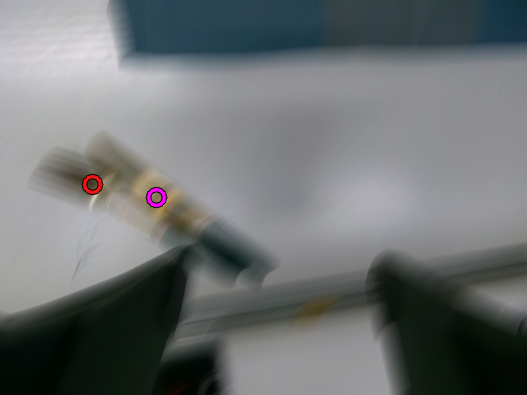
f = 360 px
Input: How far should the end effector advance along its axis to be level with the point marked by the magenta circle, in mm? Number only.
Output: 133
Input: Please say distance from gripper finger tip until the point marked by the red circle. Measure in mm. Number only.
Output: 222
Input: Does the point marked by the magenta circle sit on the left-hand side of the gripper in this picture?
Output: yes
